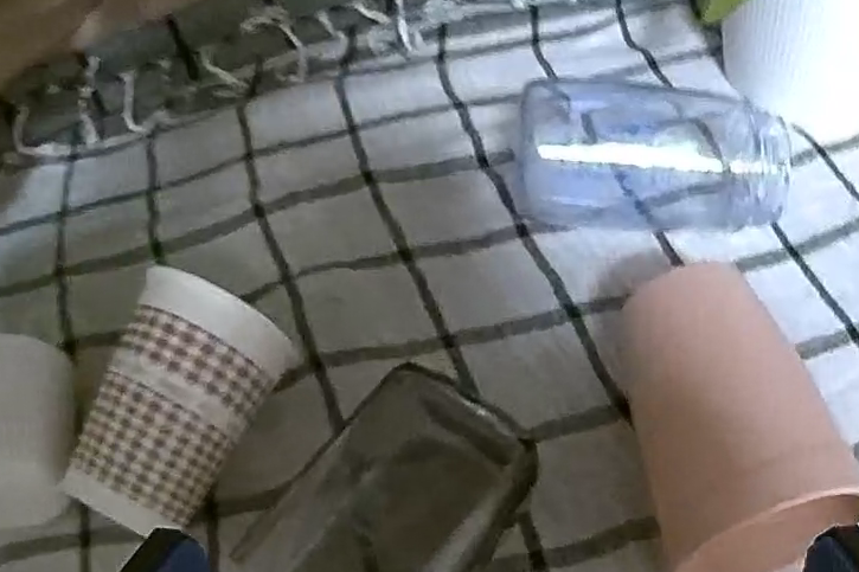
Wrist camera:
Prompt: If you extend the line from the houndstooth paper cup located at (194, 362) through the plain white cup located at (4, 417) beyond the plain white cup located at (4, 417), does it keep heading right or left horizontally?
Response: left

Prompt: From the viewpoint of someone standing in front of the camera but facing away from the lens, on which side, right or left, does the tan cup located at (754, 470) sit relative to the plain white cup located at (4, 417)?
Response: right

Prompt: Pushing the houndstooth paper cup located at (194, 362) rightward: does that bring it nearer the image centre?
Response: yes

